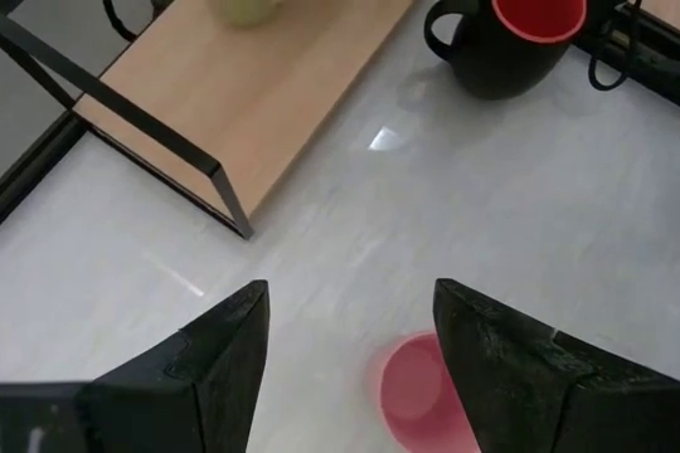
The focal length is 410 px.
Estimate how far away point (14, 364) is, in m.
0.361
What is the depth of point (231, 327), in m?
0.077
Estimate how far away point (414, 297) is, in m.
0.397
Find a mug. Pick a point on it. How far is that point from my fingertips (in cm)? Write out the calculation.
Where the fingertips would meet: at (354, 301), depth ≈ 11.0 cm
Mug: at (513, 35), depth ≈ 35.0 cm
Ahead = object depth - fingertip depth = 35.0 - 11.0 = 24.0 cm
Right of the fingertips ≈ 16.0 cm
Down from the fingertips ≈ -18.8 cm
Distance = √(ahead² + right² + down²) = √(24.0² + 16.0² + (-18.8)²) = 34.4 cm
